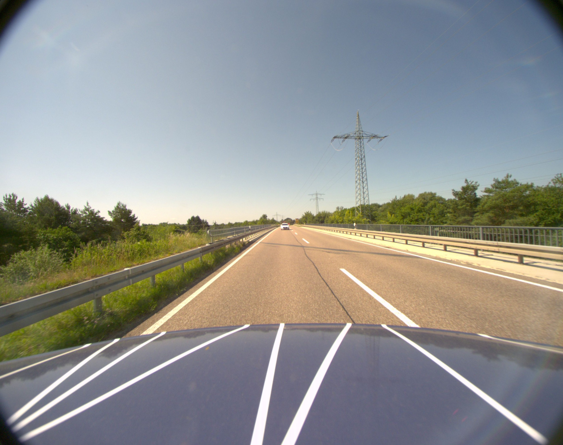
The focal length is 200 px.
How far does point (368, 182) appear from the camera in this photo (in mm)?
56264

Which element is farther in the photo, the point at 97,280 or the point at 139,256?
the point at 139,256

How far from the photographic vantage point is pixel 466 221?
120ft

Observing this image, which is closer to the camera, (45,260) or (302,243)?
(45,260)

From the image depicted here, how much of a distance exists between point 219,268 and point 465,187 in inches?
1770

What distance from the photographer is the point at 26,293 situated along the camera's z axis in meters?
5.00

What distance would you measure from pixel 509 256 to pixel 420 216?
93.8ft

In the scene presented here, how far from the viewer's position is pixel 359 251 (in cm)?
1057

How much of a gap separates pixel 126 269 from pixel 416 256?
1230cm

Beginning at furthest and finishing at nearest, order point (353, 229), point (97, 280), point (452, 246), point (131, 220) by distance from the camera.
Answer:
point (131, 220)
point (353, 229)
point (452, 246)
point (97, 280)

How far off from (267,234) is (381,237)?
16.5 m

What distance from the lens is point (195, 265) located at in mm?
7208

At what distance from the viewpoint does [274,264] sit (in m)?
7.87

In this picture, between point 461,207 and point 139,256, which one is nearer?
point 139,256

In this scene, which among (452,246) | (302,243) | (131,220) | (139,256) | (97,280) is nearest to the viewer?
(97,280)

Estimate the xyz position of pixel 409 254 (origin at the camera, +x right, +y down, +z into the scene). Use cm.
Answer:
(601, 142, 935)

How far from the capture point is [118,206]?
42863 millimetres

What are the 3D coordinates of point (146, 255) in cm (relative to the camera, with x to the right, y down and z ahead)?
(-723, 163, 1050)

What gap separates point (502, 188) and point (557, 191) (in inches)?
171

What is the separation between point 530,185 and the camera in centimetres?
2237

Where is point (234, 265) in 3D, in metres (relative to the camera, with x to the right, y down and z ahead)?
(-1.94, 1.64, 7.95)

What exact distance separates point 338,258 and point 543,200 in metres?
29.1

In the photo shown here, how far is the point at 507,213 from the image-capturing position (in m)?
23.5
